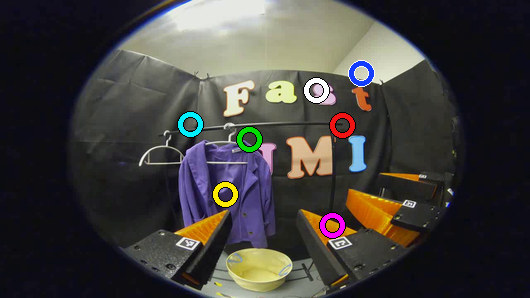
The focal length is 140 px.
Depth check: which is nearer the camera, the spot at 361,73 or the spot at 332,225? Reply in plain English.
That would be the spot at 332,225.
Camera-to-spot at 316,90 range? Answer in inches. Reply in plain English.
The depth is 33.2 in.
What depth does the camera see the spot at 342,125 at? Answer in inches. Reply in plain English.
Around 31.4 in.
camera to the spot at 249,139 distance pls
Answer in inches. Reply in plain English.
Roughly 34.7 in.
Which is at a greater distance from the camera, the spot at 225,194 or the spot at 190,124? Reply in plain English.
The spot at 190,124 is further.
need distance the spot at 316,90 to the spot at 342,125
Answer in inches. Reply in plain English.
14.2 in
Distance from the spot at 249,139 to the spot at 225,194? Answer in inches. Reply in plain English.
Best guess: 18.9 in.
